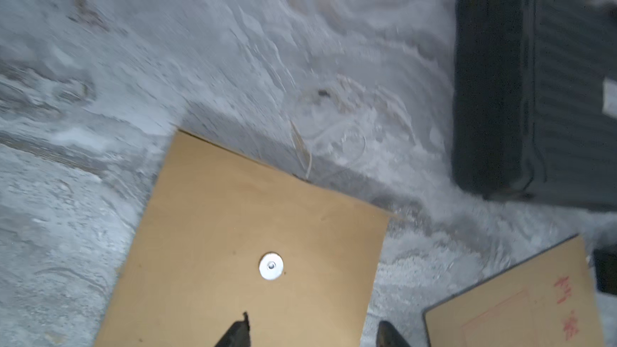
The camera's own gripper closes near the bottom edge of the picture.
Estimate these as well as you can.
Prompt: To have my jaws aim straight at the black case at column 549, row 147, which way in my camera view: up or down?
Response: up

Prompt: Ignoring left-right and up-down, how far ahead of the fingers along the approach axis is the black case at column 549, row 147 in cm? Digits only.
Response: 19.8

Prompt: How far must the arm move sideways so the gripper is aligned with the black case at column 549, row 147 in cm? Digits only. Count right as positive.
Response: 26.2

